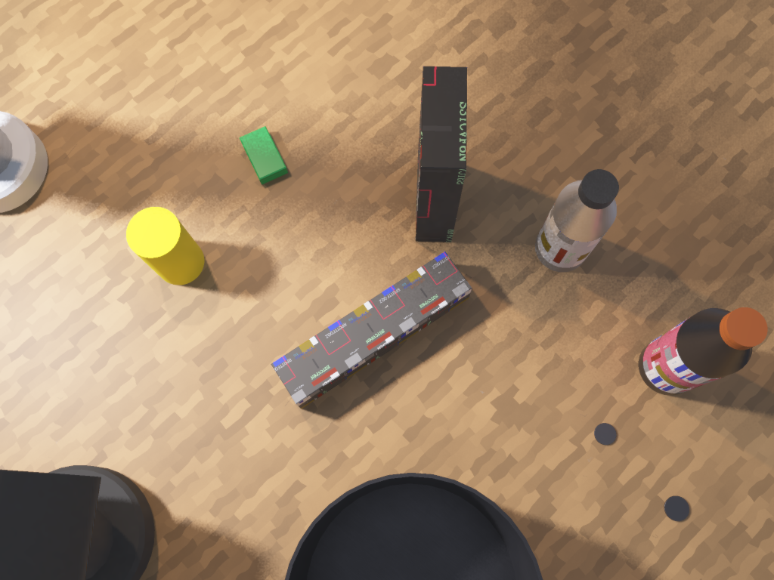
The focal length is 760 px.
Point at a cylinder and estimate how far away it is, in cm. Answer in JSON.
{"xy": [165, 245], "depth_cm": 67.6}
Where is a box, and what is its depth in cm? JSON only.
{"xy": [441, 152], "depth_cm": 60.0}
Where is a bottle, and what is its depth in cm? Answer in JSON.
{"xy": [701, 350], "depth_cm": 59.8}
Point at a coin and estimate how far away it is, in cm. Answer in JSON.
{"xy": [605, 433], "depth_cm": 71.2}
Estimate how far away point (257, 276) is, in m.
0.760
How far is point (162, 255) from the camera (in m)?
0.674
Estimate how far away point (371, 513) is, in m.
0.694
